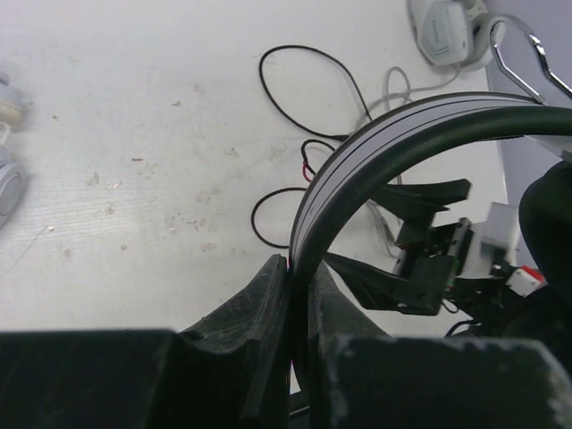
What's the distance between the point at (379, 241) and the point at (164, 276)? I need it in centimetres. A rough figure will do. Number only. 34
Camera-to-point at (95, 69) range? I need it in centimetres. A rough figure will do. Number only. 49
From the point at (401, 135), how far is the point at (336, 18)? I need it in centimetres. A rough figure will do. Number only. 62
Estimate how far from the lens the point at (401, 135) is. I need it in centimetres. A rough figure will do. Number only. 11
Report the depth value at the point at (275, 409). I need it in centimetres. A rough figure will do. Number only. 8
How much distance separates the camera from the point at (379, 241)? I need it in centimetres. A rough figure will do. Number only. 64
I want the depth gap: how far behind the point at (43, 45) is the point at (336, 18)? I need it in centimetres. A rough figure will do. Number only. 18
